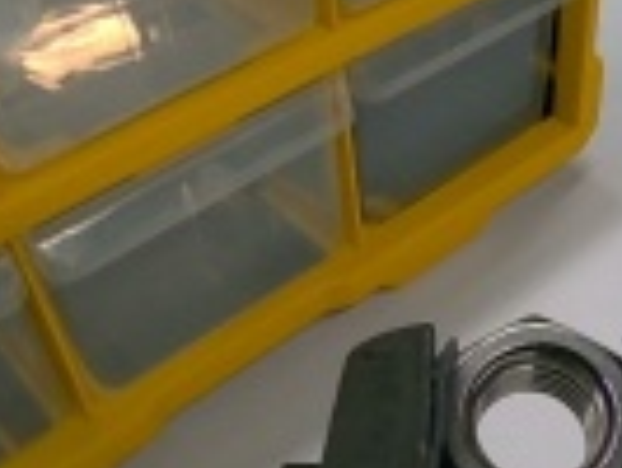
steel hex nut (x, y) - (530, 428)
